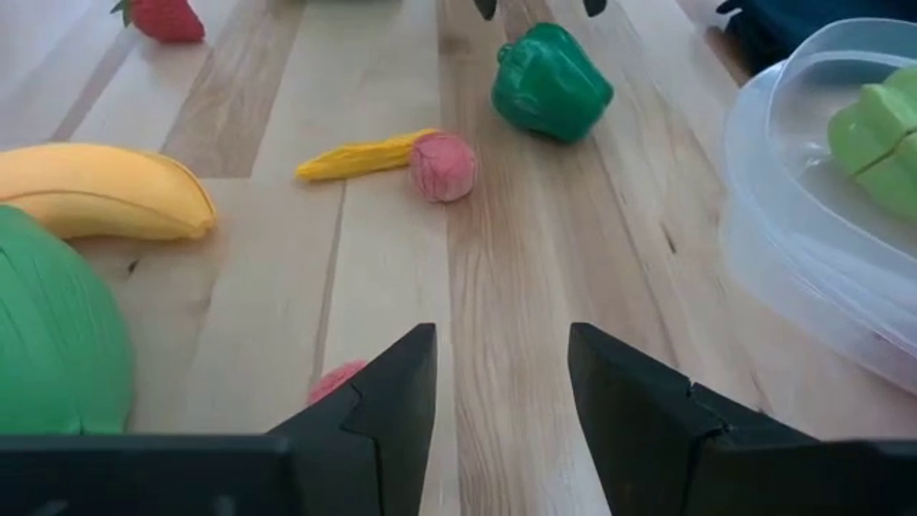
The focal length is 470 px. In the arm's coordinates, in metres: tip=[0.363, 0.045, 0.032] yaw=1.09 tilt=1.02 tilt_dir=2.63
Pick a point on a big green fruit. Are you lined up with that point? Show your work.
Big green fruit: pixel (58, 344)
Going straight down, the gripper lands at: (485, 416)
Gap right in the image ≈ -0.115 m
Gap up in the image ≈ 0.003 m
Image right, in the arm's axes = (cos(yaw), sin(yaw)) = (cos(1.09), sin(1.09)) = (0.462, 0.887)
Image up, in the arm's axes = (-sin(yaw), cos(yaw)) = (-0.887, 0.462)
Move = gap right · image right + gap up · image up = -0.115 · (0.462, 0.887) + 0.003 · (-0.887, 0.462) = (-0.056, -0.101) m
Goal = tip + move = (0.363, 0.045) + (-0.056, -0.101) = (0.307, -0.056) m
Distance to move = √((-0.056)² + (-0.101)²) = 0.115 m
Lined up (within 0.02 m)? 0.115 ≥ 0.02, so no
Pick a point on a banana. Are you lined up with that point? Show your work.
Banana: pixel (99, 192)
Going straight down, the gripper lands at: (485, 416)
Gap right in the image ≈ -0.138 m
Gap up in the image ≈ 0.066 m
Image right, in the arm's axes = (cos(yaw), sin(yaw)) = (cos(1.09), sin(1.09)) = (0.462, 0.887)
Image up, in the arm's axes = (-sin(yaw), cos(yaw)) = (-0.887, 0.462)
Move = gap right · image right + gap up · image up = -0.138 · (0.462, 0.887) + 0.066 · (-0.887, 0.462) = (-0.122, -0.092) m
Goal = tip + move = (0.363, 0.045) + (-0.122, -0.092) = (0.241, -0.047) m
Distance to move = √((-0.122)² + (-0.092)²) = 0.153 m
Lined up (within 0.02 m)? 0.153 ≥ 0.02, so no
